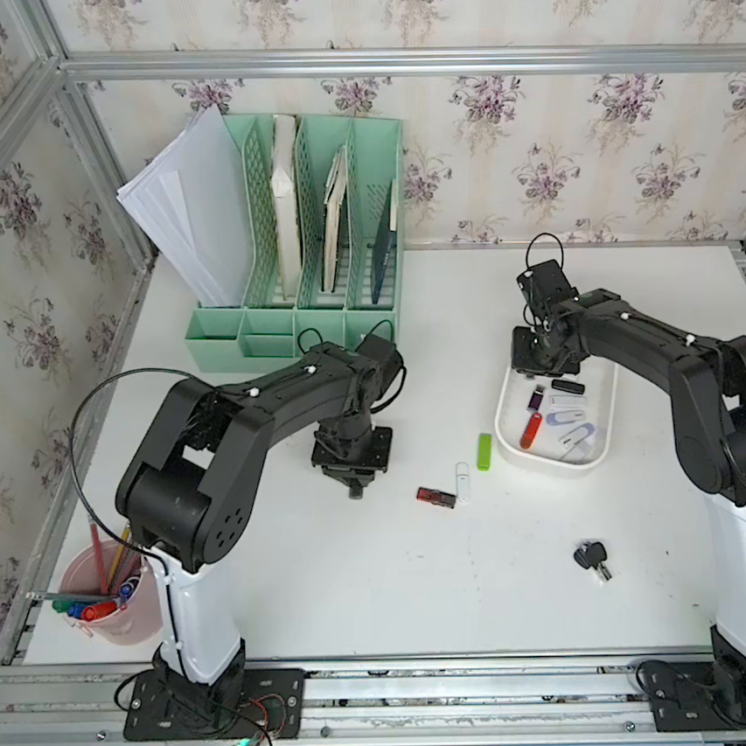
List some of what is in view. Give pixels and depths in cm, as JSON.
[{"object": "red usb stick", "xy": [527, 438], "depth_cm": 96.2}, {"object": "red swivel usb drive", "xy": [442, 498], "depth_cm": 90.5}, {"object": "lilac white usb drive", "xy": [586, 432], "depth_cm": 97.1}, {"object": "green desk file organizer", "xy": [322, 211], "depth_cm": 101.3}, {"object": "black round key fob", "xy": [591, 555], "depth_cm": 83.0}, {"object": "brown edge book", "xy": [334, 207], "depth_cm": 100.0}]
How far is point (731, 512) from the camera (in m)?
0.59
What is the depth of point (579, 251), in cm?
126.1
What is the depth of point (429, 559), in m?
0.86
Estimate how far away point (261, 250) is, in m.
1.11
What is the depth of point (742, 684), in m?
0.66
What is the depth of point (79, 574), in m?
0.76
